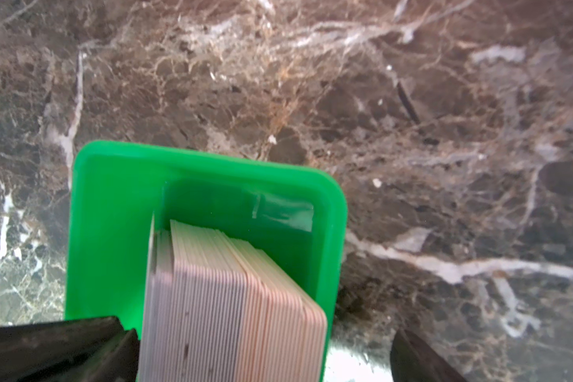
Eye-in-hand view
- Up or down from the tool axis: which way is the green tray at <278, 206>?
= up
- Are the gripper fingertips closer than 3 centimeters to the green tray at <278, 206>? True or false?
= false
